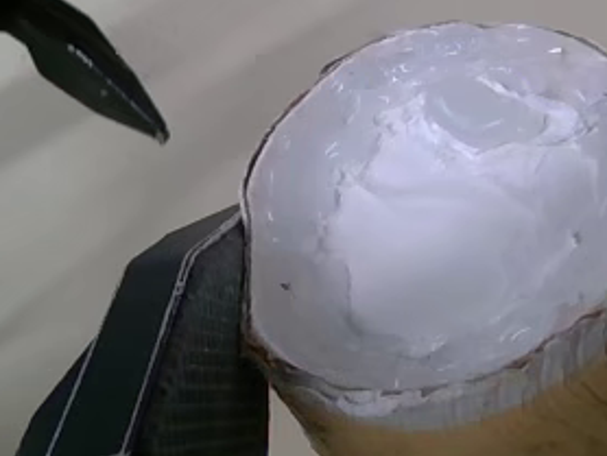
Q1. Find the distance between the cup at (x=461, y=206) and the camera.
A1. Roughly 9.1 cm

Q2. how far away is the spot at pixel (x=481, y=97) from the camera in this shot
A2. Roughly 10.0 cm

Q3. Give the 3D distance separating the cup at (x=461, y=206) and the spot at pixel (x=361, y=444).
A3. Roughly 2.6 cm

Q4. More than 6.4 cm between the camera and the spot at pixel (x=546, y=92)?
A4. Yes

